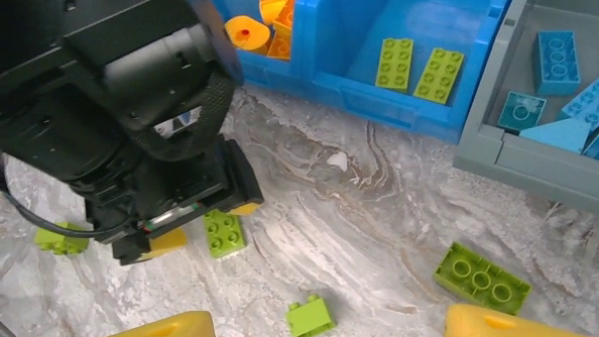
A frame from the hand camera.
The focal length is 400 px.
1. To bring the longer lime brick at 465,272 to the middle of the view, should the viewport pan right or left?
right
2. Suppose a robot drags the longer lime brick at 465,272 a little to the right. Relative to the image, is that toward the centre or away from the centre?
away from the centre
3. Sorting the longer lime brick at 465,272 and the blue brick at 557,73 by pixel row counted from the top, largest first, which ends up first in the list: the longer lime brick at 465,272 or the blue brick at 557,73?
the longer lime brick
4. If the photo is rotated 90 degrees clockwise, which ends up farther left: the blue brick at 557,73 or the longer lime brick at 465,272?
the longer lime brick
